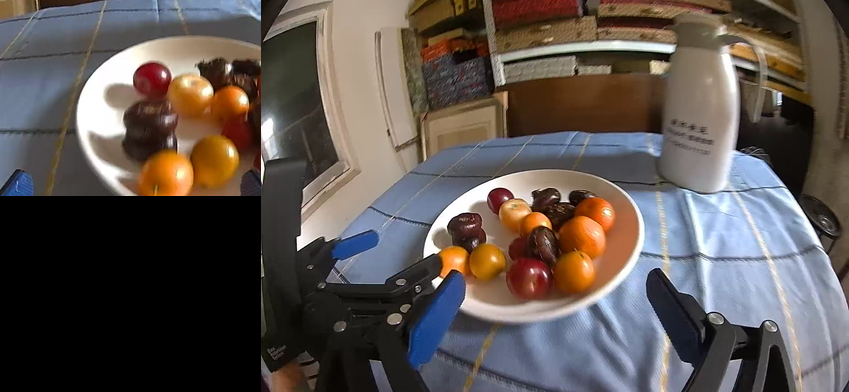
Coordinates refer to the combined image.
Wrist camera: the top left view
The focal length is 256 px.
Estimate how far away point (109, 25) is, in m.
0.45
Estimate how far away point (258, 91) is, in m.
0.25
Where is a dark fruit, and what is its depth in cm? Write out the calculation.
Pixel: (150, 129)
Opposite edges: (125, 130), (175, 131)
Size in the image = √((175 - 125)² + (131 - 130)²) = 50 px
Physical size ≈ 3.7 cm
Depth = focal length · physical size / size in the image = 256 · 3.7 / 50 = 18.9 cm
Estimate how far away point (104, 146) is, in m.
0.21
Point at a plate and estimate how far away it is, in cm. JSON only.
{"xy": [98, 144], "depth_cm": 20.3}
